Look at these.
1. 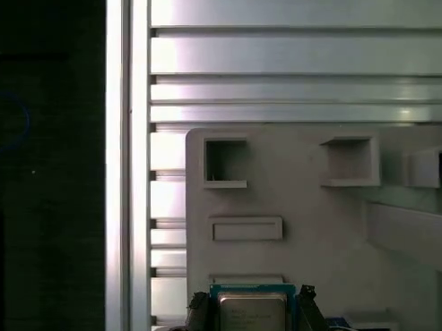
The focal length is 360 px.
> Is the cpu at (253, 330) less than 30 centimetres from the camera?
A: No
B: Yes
B
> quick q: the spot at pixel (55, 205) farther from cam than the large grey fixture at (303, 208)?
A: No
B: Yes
B
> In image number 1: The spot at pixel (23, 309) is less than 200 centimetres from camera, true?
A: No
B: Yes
B
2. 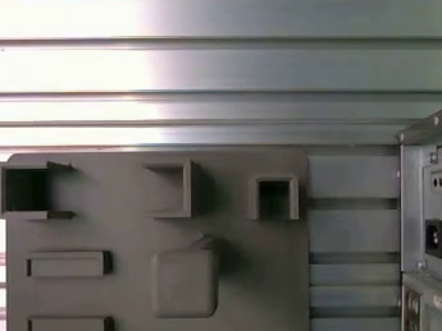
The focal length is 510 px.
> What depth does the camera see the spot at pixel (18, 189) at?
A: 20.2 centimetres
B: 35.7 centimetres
B
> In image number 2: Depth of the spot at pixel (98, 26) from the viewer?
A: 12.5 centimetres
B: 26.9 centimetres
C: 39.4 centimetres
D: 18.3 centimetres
C
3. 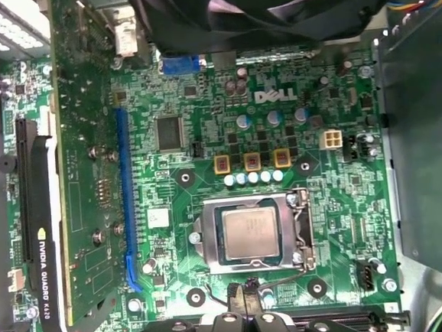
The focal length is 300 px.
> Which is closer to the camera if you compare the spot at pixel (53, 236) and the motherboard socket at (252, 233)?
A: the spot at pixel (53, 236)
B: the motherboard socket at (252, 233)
A
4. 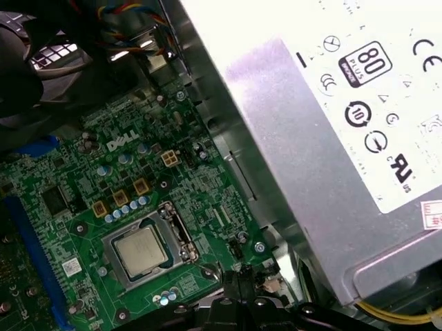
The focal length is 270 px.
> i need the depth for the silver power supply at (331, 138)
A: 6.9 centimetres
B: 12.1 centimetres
A
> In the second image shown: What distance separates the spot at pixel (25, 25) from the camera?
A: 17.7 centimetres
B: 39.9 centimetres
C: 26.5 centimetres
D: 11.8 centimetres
B
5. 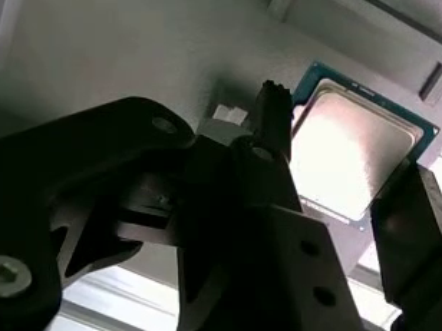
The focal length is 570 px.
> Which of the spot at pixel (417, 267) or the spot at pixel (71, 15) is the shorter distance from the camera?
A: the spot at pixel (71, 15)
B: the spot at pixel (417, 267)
B
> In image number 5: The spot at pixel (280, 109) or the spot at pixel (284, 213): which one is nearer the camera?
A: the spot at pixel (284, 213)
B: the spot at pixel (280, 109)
A
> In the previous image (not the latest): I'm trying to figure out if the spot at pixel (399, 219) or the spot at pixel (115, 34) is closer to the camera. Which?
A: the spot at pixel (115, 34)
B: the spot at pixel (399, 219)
B
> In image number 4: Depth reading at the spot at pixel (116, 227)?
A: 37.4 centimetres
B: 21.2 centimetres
B
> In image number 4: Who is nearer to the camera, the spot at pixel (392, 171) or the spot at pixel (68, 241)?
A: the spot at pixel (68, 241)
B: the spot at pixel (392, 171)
B
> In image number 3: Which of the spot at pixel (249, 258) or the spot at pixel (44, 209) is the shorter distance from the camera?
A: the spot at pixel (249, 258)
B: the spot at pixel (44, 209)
B
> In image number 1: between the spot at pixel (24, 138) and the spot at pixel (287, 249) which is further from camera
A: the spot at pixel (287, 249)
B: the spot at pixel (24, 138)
B
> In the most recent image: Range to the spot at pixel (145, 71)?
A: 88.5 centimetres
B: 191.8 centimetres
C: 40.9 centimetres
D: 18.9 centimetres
D
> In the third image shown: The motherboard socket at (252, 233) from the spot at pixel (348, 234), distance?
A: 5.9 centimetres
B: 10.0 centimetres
A
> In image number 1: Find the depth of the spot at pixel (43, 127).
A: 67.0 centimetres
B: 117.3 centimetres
B
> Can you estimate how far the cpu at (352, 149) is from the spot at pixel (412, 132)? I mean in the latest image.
1.6 centimetres
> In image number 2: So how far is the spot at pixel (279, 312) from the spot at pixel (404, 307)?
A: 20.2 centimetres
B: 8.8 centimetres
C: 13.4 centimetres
B
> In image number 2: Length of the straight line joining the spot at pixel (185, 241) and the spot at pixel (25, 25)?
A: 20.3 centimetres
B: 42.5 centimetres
A
